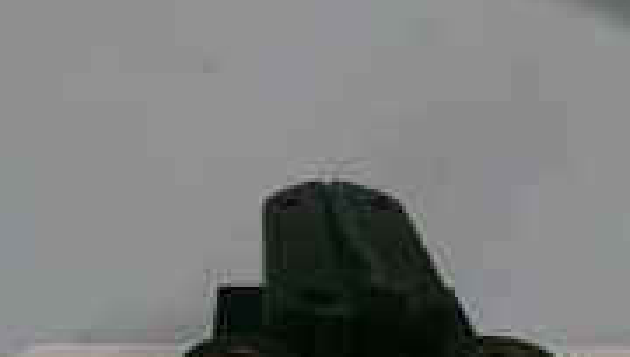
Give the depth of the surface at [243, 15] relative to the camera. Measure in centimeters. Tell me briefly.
Close to 23.4 centimeters.
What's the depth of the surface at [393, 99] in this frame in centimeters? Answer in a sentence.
The surface at [393, 99] sits about 21.2 centimeters away.
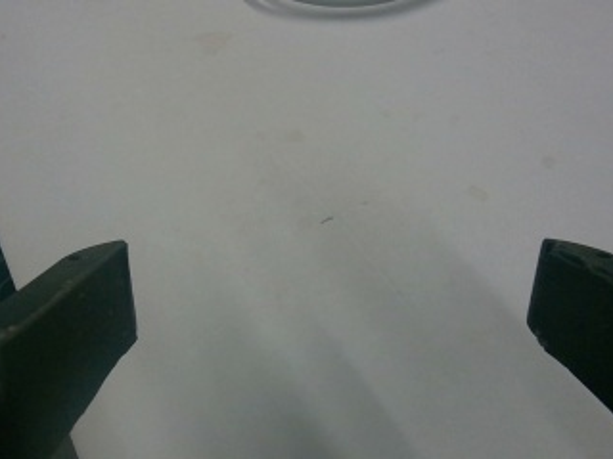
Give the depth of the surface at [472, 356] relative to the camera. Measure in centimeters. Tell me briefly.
Close to 15.4 centimeters.
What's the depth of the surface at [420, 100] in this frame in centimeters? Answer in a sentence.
The surface at [420, 100] sits about 22.2 centimeters away.
